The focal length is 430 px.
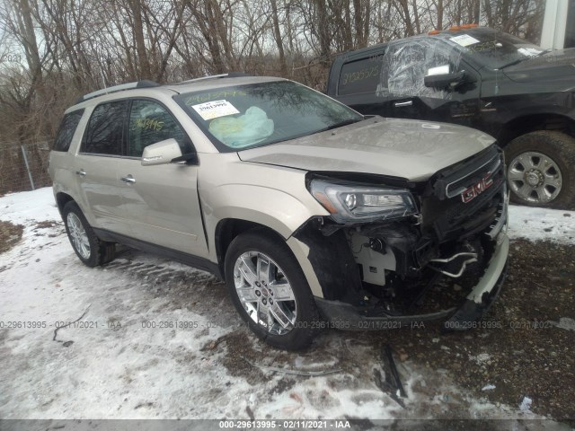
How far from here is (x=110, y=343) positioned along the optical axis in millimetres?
3328

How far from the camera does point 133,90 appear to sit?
3.91 metres

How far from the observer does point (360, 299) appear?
95.3 inches

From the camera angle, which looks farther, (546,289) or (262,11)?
(262,11)

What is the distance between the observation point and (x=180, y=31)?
32.1 feet

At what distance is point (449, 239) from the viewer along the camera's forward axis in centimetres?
244

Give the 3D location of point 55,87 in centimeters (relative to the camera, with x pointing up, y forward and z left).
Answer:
(408, 1382, 741)

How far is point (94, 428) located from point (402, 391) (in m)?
1.76

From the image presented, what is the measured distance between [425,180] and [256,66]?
29.2 feet

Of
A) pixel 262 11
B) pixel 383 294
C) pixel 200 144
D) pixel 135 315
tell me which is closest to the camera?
pixel 383 294

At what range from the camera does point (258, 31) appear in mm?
10562

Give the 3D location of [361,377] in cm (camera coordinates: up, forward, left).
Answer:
(-96, 256, -44)

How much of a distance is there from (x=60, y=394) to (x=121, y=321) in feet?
2.77

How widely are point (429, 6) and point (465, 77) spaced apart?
8370 millimetres

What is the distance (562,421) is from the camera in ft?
6.86

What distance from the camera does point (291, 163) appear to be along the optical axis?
8.55ft

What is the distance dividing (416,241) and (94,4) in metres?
11.4

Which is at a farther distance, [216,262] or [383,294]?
[216,262]

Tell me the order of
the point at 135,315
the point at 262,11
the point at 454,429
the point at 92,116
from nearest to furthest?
the point at 454,429 → the point at 135,315 → the point at 92,116 → the point at 262,11

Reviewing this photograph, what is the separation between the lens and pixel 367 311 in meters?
2.38

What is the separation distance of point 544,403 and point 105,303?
351 centimetres

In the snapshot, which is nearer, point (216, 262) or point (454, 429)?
point (454, 429)

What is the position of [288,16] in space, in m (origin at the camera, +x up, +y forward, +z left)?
(5.04, 10.96, -0.03)
